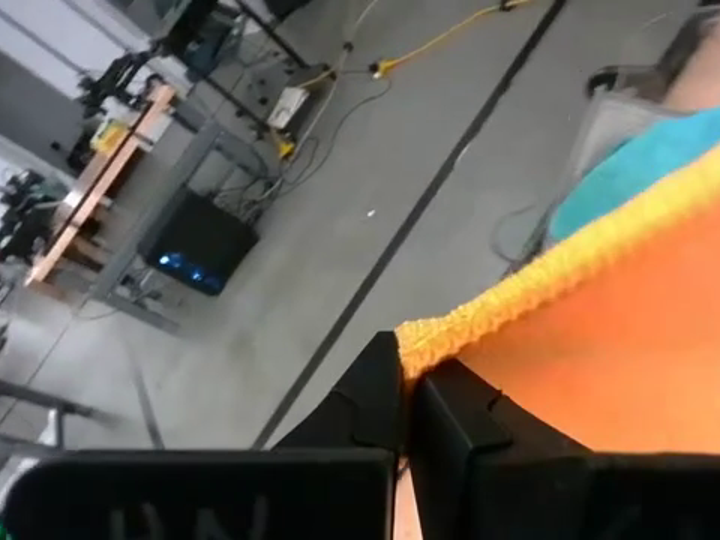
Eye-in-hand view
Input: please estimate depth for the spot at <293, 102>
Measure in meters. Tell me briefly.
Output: The depth of the spot at <293, 102> is 3.225 m.
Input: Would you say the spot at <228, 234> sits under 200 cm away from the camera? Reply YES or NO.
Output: NO.
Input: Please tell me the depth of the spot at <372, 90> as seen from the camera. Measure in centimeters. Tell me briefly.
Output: Measured from the camera, the spot at <372, 90> is 286.8 cm away.
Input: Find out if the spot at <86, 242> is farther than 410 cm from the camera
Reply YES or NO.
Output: NO.
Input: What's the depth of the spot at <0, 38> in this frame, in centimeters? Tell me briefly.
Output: The camera is separated from the spot at <0, 38> by 295.3 cm.
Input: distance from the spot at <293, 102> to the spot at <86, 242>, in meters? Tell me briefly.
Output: The distance separating the spot at <293, 102> and the spot at <86, 242> is roughly 1.586 m.
